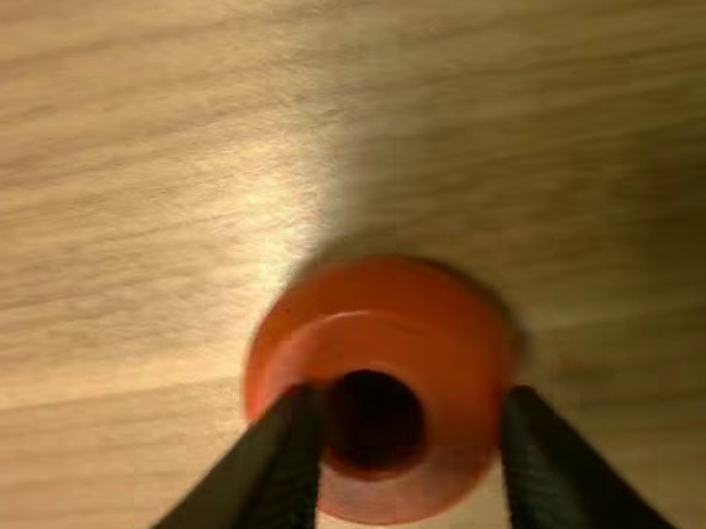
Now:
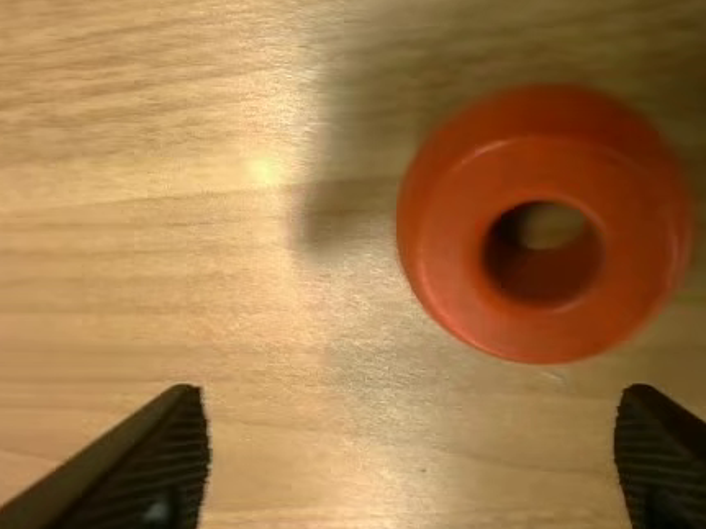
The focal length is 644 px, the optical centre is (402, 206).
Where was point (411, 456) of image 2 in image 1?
out of view
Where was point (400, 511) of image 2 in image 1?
out of view
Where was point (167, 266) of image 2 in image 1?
out of view
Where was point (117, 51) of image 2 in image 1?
out of view
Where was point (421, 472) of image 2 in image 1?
out of view
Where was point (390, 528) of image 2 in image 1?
out of view
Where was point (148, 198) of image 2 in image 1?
out of view
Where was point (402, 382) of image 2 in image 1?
out of view
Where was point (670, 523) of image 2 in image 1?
on the gripper
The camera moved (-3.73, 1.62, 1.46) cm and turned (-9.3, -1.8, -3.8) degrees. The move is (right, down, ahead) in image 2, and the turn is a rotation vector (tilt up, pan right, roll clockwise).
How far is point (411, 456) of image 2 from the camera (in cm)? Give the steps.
In image 1: out of view, so can't triangulate
Depth by eye: about 13.6 cm
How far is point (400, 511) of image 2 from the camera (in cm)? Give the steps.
In image 1: out of view, so can't triangulate
Depth by eye: about 14.3 cm
